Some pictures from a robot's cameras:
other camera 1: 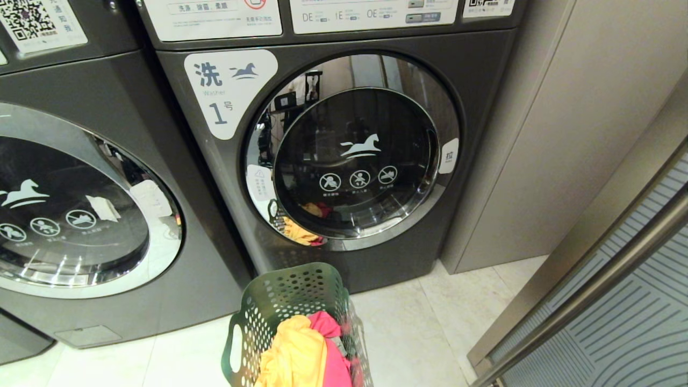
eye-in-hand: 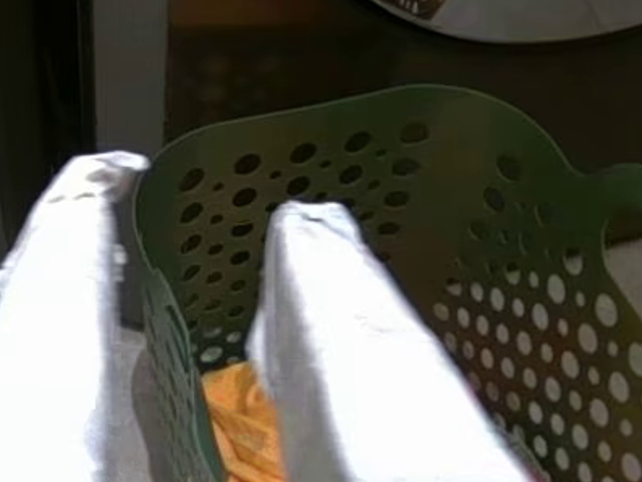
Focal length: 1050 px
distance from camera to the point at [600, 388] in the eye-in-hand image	68.5 centimetres
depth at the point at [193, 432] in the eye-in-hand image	59.3 centimetres
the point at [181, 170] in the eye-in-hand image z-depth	67.5 centimetres
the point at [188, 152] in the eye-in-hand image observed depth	66.8 centimetres
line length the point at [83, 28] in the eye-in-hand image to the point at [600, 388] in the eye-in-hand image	39.6 centimetres
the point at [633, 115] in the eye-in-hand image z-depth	89.6 centimetres
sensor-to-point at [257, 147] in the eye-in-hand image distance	69.9 centimetres
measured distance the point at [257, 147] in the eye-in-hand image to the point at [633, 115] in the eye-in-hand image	34.5 centimetres
